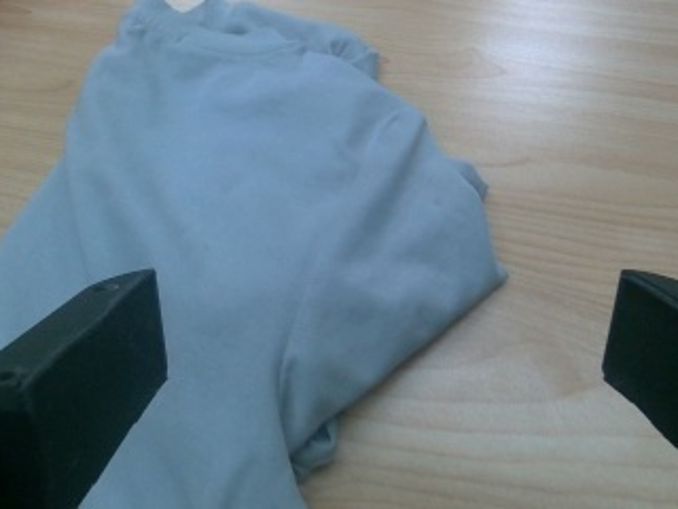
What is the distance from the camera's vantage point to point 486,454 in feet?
0.55

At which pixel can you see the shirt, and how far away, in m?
(259,223), 0.195 m

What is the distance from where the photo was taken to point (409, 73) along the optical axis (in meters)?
0.27

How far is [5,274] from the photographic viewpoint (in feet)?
0.72

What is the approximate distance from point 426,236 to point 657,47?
7.62 inches

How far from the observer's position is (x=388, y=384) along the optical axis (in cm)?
18.3

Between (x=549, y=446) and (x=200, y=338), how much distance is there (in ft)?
0.45

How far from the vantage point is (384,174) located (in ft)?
0.67

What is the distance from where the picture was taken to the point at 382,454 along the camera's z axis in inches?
6.73

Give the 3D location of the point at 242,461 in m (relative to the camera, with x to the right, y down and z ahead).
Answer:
(-0.033, 0.071, 0.157)

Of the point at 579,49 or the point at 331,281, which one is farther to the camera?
the point at 579,49

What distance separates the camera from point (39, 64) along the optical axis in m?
0.30

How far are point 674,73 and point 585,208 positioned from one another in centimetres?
11.0

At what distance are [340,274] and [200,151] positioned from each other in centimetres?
9.9

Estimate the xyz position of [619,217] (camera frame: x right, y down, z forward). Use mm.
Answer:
(129, -17, 208)

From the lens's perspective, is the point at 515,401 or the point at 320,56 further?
the point at 320,56

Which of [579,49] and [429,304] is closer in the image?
[429,304]

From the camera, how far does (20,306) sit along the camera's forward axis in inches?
8.27
